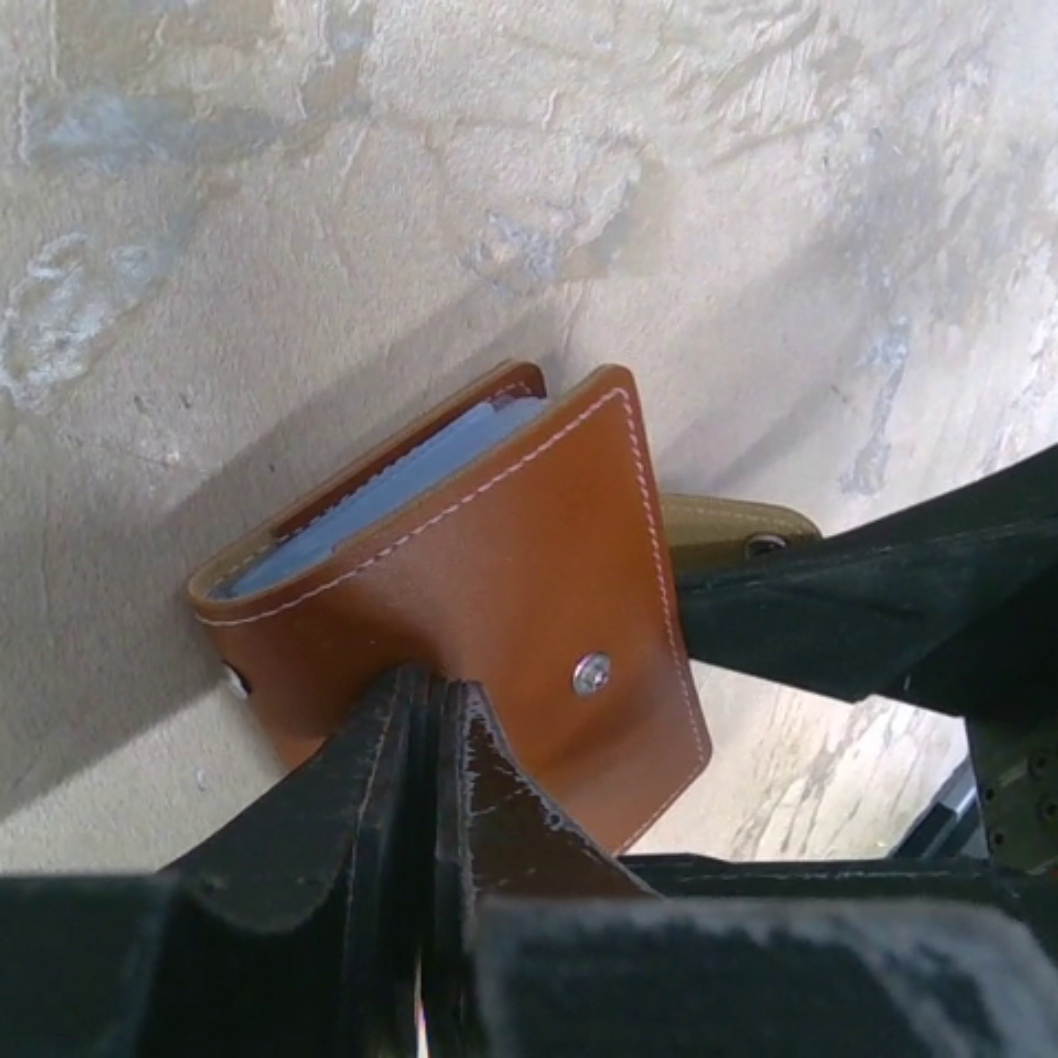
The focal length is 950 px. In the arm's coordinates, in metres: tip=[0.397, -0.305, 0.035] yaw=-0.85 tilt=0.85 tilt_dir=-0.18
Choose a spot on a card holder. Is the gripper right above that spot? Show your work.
Card holder: at (503, 583)
Going straight down, the gripper lands at: (344, 640)
Error right in the picture ≈ 0.014 m
Error up in the picture ≈ 0.014 m
Picture right, in the arm's axes = (cos(yaw), sin(yaw)) = (cos(-0.85), sin(-0.85)) = (0.660, -0.751)
Picture up, in the arm's axes = (-sin(yaw), cos(yaw)) = (0.751, 0.660)
Move = error right × picture right + error up × picture up = 0.014 × (0.660, -0.751) + 0.014 × (0.751, 0.660) = (0.020, -0.001) m
Target = tip + move = (0.397, -0.305) + (0.020, -0.001) = (0.417, -0.306) m
Length of the move = √(0.020² + (-0.001)²) = 0.02002 m
Lined up (within 0.02 m)? 0.02002 ≥ 0.02, so no
